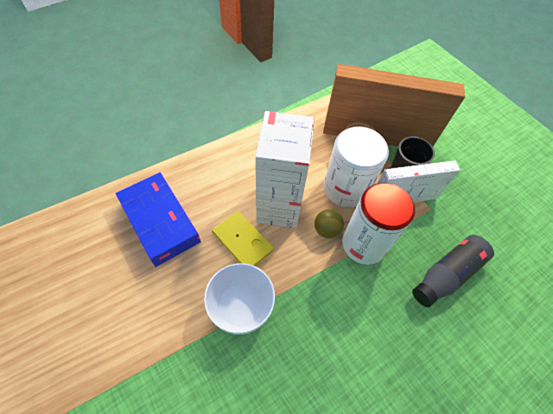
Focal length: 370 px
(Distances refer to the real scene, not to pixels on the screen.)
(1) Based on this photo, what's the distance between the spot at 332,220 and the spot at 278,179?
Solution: 11.5 centimeters.
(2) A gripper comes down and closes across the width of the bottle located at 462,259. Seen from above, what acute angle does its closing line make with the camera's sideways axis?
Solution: 49°.
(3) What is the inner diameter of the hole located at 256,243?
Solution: 1.4 centimeters.
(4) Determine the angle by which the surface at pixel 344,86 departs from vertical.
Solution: 0°.
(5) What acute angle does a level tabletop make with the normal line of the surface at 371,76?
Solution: 89°.
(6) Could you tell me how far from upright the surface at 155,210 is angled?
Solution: 90°.
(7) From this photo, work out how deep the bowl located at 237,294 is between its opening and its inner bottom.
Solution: 4.0 centimeters.
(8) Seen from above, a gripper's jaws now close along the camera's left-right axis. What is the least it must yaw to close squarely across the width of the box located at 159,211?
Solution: 38°.
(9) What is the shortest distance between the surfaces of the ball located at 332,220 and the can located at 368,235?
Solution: 0.4 centimeters.
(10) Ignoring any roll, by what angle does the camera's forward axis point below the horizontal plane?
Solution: 60°.
